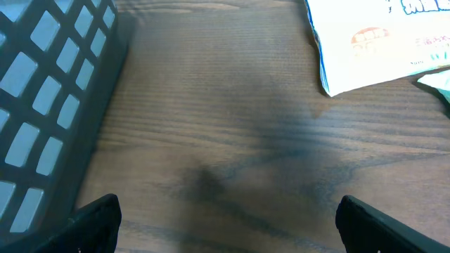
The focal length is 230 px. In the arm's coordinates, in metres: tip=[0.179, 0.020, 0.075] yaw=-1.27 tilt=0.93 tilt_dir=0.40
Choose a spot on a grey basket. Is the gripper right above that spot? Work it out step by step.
Grey basket: pixel (63, 48)
Going straight down, the gripper lands at: (240, 223)
Gap right in the image: about -0.118 m
Gap up in the image: about 0.109 m
Image right, in the arm's axes = (cos(yaw), sin(yaw)) = (cos(-1.27), sin(-1.27)) = (0.296, -0.955)
Image up, in the arm's axes = (-sin(yaw), cos(yaw)) = (0.955, 0.296)
Move = gap right * image right + gap up * image up = -0.118 * (0.296, -0.955) + 0.109 * (0.955, 0.296) = (0.069, 0.145) m
Target = tip + move = (0.179, 0.020) + (0.069, 0.145) = (0.248, 0.165) m
Distance to move = sqrt(0.069^2 + 0.145^2) = 0.161 m
Lined up (within 0.02 m)? 0.161 >= 0.02, so no
